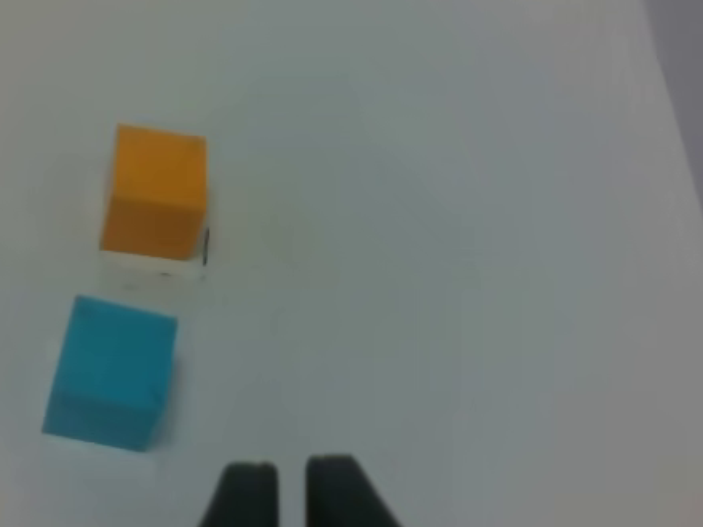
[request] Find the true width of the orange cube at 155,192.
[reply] about 1.6 in
